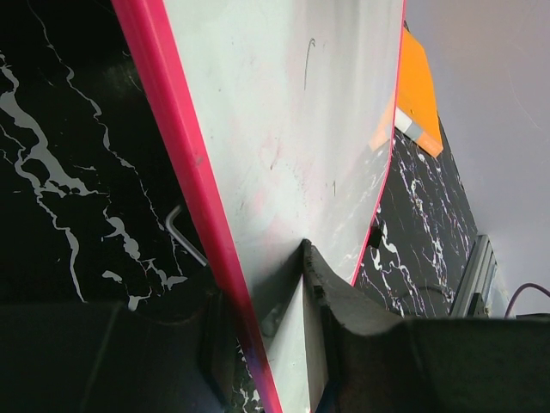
ok so pixel (30, 72) and pixel (201, 116), which one is further away from the camera in this shot
Pixel (30, 72) is further.
ok so pixel (82, 286) and pixel (319, 191), which one is further away from the camera in this shot
Pixel (82, 286) is further.
ok so pixel (218, 13) and pixel (88, 171), which one is further away from the camera in this shot
Pixel (88, 171) is further.
Tell me if pixel (251, 73) is beyond 13 cm from the camera. Answer yes or no.
No
What's the as-the-crow-flies distance from pixel (319, 191) to pixel (88, 171)? Roughly is fine.
roughly 13 cm
For the log: distance between pixel (30, 72) and pixel (218, 13)? Roughly is fine.
They're about 17 cm apart.
I'm wondering how far pixel (201, 116) is from pixel (82, 286). Roughly is fine.
I get 15 cm.
